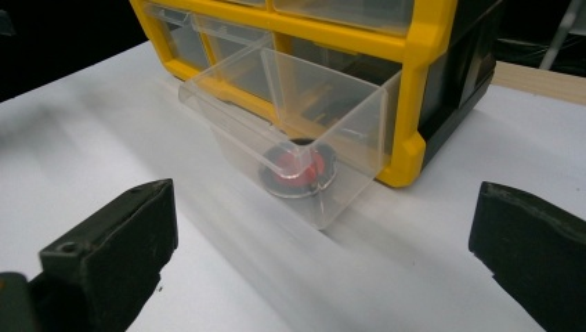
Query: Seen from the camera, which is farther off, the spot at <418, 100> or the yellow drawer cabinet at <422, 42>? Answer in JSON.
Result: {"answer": "spot at <418, 100>"}
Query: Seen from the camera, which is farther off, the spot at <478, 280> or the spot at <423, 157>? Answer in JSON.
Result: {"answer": "spot at <423, 157>"}
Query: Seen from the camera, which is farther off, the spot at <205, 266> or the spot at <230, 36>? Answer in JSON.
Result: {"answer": "spot at <230, 36>"}
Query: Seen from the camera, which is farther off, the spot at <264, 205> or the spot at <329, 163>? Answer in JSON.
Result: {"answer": "spot at <264, 205>"}
